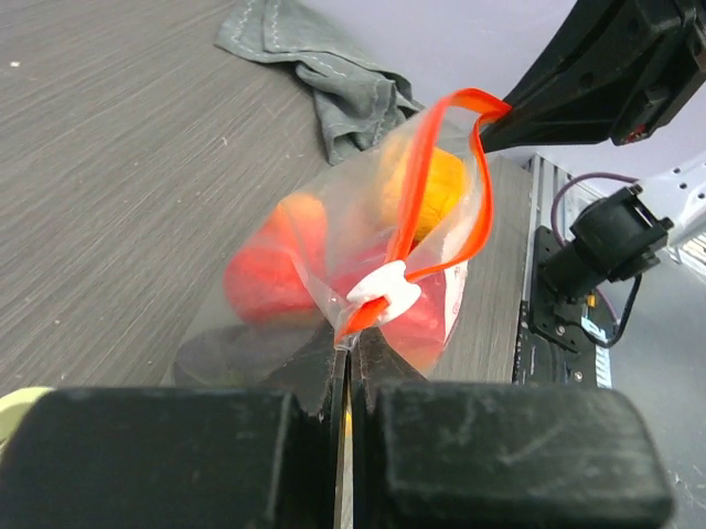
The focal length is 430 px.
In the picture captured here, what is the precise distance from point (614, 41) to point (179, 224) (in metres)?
0.351

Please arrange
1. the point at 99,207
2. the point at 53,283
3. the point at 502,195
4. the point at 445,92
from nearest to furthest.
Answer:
the point at 53,283, the point at 99,207, the point at 502,195, the point at 445,92

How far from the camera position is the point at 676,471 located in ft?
1.537

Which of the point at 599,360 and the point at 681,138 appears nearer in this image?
the point at 599,360

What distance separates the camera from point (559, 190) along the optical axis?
73.9 centimetres

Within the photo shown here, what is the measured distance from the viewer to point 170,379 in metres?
0.316

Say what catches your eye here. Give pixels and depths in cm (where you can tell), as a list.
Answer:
- white slider [384, 291]: 13.1 cm
- red-orange zipper [424, 176]

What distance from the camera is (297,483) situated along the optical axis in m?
0.045

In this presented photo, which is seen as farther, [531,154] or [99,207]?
[531,154]

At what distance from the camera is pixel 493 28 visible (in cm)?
67.1

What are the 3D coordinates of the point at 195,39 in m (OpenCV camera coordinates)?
(-0.210, -0.304, 0.571)

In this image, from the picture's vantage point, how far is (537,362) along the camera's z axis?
1.567 ft

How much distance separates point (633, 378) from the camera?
20.86 inches

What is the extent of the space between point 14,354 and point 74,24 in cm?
40.9

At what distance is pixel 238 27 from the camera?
24.50 inches

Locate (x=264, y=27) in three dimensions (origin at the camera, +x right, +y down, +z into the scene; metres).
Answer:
(-0.135, -0.363, 0.650)

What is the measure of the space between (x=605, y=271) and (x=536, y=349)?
0.388ft
